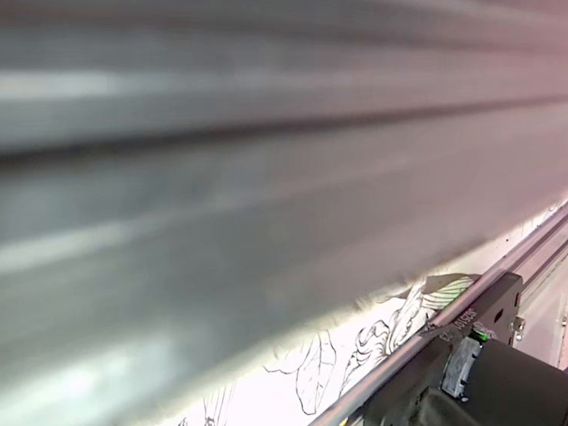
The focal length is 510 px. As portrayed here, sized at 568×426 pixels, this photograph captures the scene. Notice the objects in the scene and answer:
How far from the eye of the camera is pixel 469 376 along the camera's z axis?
0.348 meters

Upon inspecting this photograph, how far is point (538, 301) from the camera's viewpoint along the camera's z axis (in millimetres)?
523

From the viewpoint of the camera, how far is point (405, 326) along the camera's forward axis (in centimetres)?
31.5

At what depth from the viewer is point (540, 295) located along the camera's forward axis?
0.524 meters

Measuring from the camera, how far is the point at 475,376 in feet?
1.141

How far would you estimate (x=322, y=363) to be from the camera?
0.825 ft
